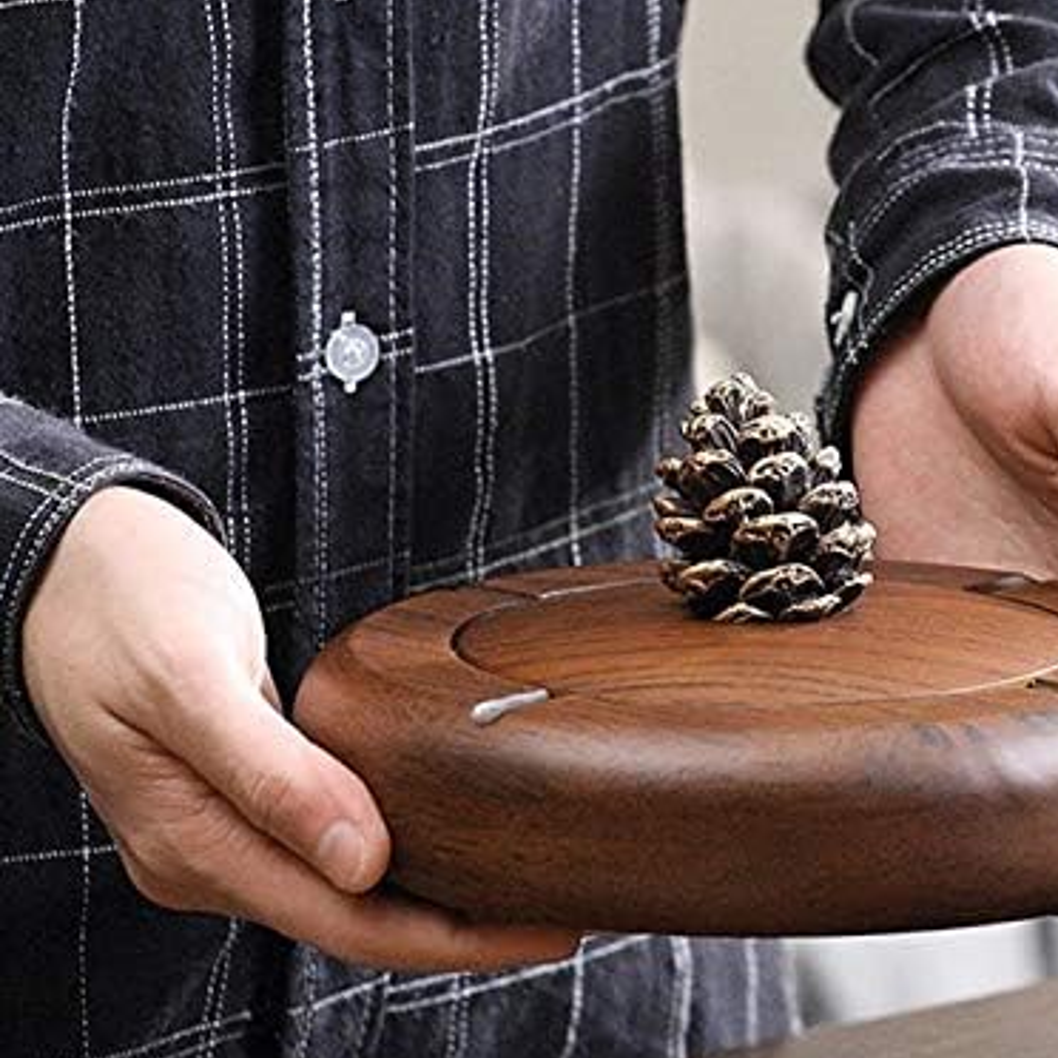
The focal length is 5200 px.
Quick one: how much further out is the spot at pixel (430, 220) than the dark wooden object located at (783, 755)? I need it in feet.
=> Roughly 1.0 ft farther from the camera.
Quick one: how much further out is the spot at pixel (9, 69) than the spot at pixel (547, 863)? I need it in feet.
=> Roughly 0.7 ft farther from the camera.
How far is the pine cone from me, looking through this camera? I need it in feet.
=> Estimated at 4.1 ft.
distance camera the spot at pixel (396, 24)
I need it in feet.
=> 4.6 ft.
